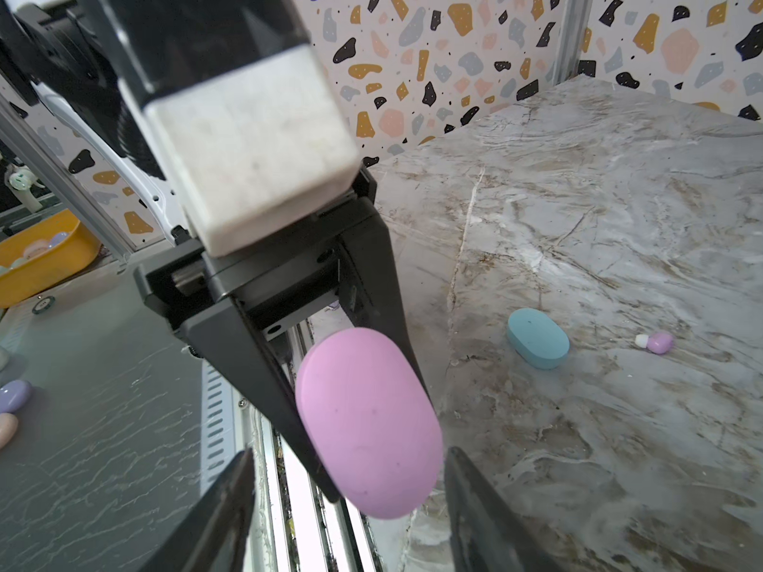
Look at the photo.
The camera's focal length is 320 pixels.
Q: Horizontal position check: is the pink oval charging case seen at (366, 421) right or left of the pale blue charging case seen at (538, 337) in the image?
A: Left.
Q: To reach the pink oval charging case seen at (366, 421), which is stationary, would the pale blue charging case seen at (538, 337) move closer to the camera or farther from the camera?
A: Closer.
